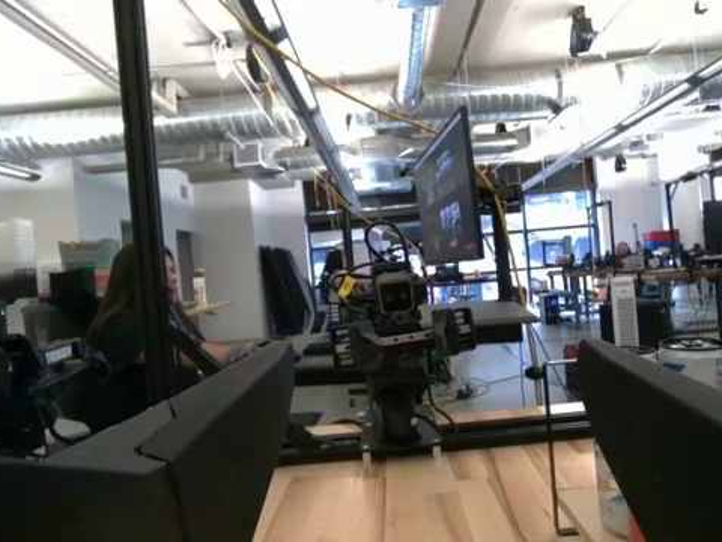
sideways and up-down fingertip shift to the can at (697, 356): Right: 25.1 centimetres, down: 15.8 centimetres
TCP to the can at (697, 356) along tool axis: 27.2 centimetres
